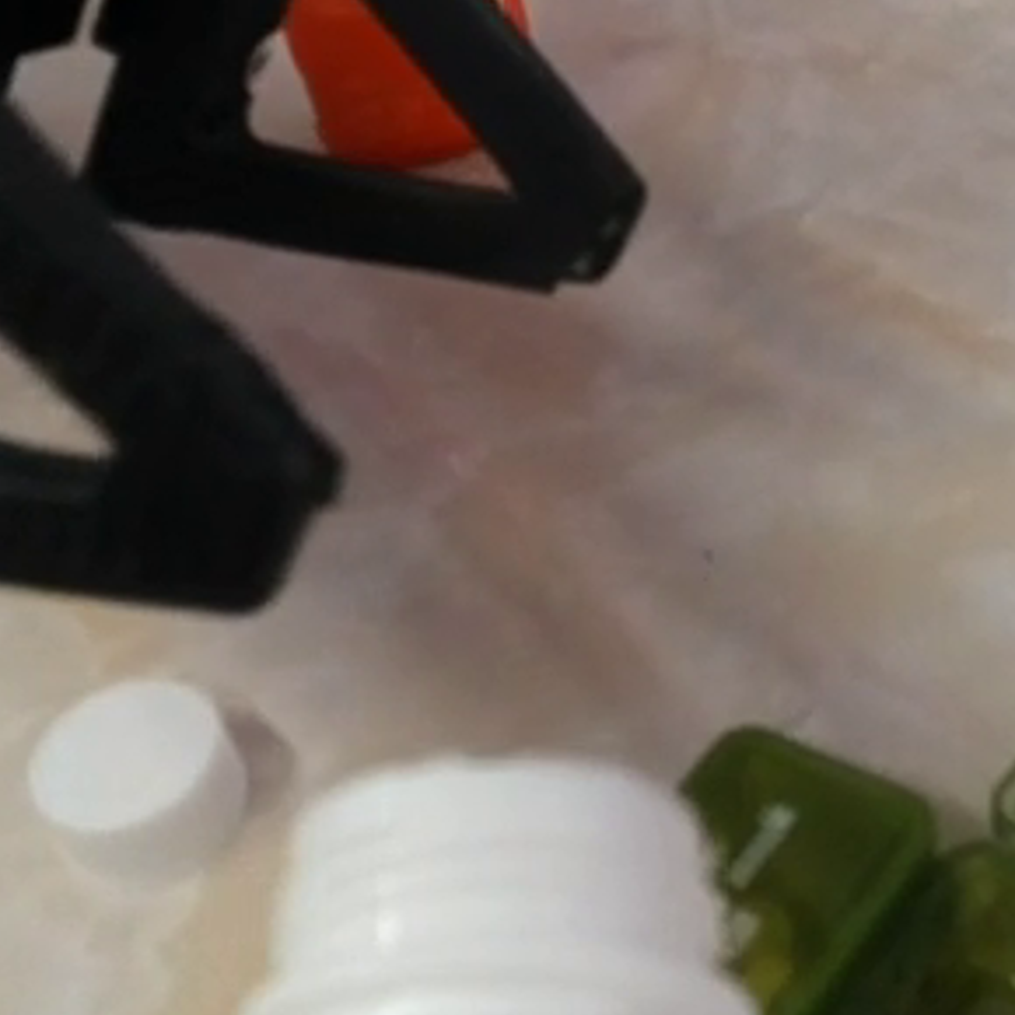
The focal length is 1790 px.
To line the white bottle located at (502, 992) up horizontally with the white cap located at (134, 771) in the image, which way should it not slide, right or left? Right
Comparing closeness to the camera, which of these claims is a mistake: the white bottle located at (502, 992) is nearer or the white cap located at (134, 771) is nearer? The white cap is nearer
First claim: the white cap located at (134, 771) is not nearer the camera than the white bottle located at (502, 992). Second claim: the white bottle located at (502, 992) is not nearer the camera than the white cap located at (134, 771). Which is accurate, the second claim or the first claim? The first claim
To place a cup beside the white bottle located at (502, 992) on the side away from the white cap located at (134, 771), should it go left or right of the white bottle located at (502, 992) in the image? Right
